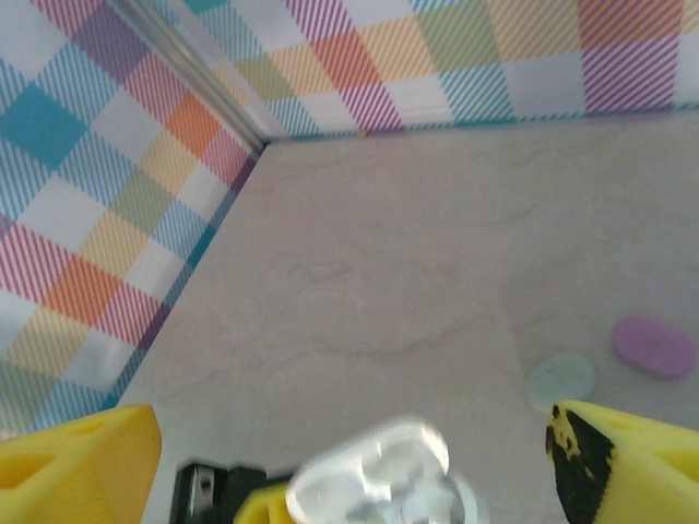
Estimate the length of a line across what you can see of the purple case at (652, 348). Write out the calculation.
Physical span ≈ 4.4 cm
Opposite edges: (642, 370), (665, 323)
Span in the image = √((665 - 642)² + (370 - 323)²) = 52 px
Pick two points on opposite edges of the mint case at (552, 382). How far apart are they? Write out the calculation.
Physical span ≈ 5.8 cm
Opposite edges: (527, 393), (593, 367)
Span in the image = √((593 - 527)² + (393 - 367)²) = 71 px
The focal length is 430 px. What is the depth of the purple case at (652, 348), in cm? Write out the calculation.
Depth = focal length × physical span / span in the image = 430 × 4.4 / 52 = 36.4 cm
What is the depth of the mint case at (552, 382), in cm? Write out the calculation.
Depth = focal length × physical span / span in the image = 430 × 5.8 / 71 = 35.1 cm
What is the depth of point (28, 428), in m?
0.633
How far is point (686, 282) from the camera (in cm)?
38.0
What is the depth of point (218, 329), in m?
0.651
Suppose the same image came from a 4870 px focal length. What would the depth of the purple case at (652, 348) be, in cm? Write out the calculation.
Depth = focal length × physical span / span in the image = 4870 × 4.4 / 52 = 412.1 cm
